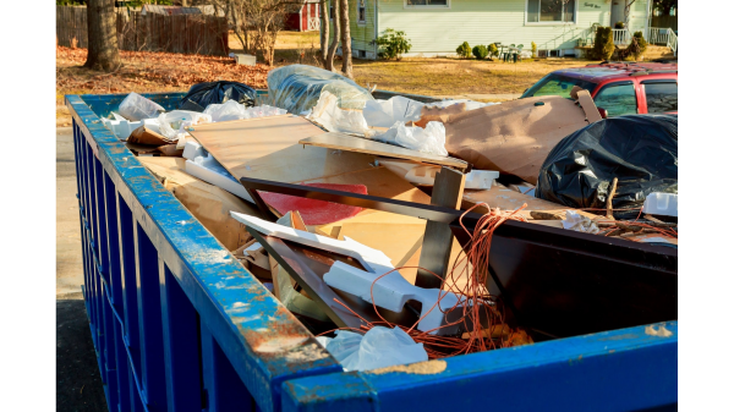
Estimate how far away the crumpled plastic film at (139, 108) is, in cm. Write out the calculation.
Edges: (123, 99), (157, 117)
Physical span ~ 31.2 cm
Apparent span = sqrt((157 - 123)**2 + (117 - 99)**2) = 38 px
Focal length ~ 620 px
Distance from the camera = focal length * physical span / apparent span = 620 * 31.2 / 38 = 509.1 cm
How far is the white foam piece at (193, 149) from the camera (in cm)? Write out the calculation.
Edges: (182, 153), (208, 153)
Physical span ~ 14.5 cm
Apparent span = 208 - 182 = 26 px
Distance from the camera = focal length * physical span / apparent span = 620 * 14.5 / 26 = 345.8 cm
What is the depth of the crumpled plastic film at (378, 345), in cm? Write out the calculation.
Edges: (317, 338), (427, 358)
Physical span ~ 26.3 cm
Apparent span = sqrt((427 - 317)**2 + (358 - 338)**2) = 112 px
Distance from the camera = focal length * physical span / apparent span = 620 * 26.3 / 112 = 145.6 cm
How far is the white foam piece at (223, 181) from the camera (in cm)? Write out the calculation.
Edges: (184, 168), (253, 200)
Physical span ~ 38.1 cm
Apparent span = sqrt((253 - 184)**2 + (200 - 168)**2) = 76 px
Distance from the camera = focal length * physical span / apparent span = 620 * 38.1 / 76 = 310.8 cm
